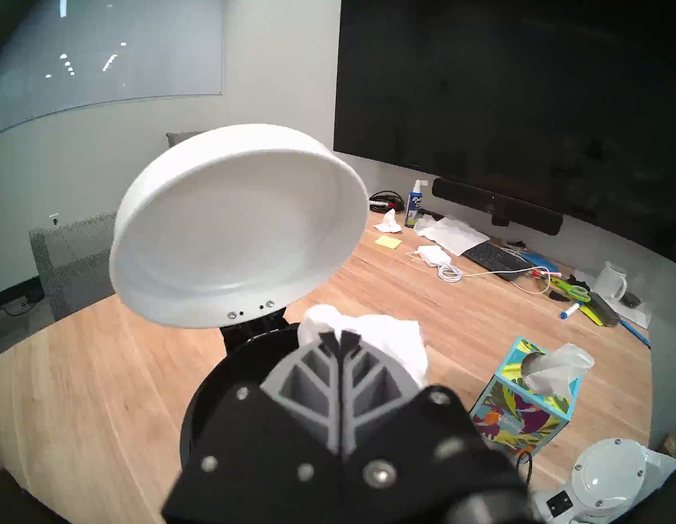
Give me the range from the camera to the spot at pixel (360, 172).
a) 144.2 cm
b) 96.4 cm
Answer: a
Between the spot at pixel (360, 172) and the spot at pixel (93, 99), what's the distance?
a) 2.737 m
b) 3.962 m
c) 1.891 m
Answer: c
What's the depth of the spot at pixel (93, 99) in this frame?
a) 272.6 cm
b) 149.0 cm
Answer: b
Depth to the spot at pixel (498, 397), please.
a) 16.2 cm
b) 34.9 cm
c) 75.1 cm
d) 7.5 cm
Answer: b
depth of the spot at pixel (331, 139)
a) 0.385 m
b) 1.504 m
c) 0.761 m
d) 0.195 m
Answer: b
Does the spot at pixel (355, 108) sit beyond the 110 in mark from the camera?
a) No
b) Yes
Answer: a
